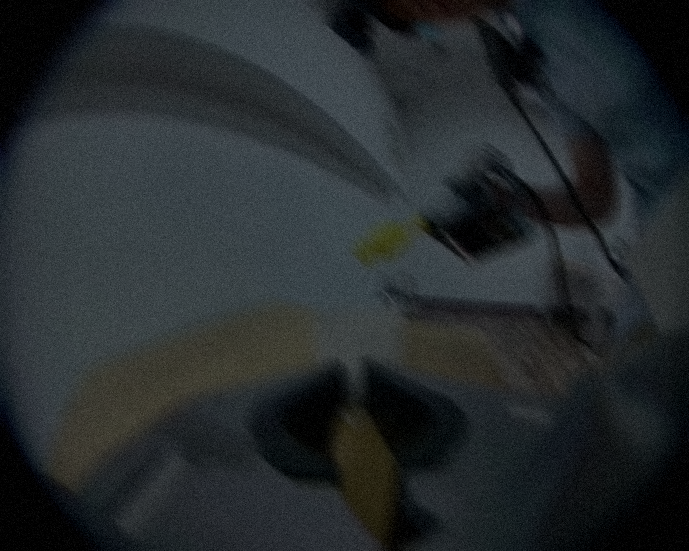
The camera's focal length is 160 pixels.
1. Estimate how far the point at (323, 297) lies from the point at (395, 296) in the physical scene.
0.92 m.
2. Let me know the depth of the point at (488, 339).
0.21 m.
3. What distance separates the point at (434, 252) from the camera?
2.02 m.
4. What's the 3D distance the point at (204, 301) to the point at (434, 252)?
2.31 m.
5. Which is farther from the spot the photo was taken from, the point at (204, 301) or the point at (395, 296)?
The point at (395, 296).
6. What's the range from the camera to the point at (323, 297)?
0.80 m.
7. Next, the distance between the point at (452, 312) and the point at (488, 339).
2.13 m.
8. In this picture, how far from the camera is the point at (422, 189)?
1.82 m.
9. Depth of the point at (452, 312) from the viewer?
1.95 m.
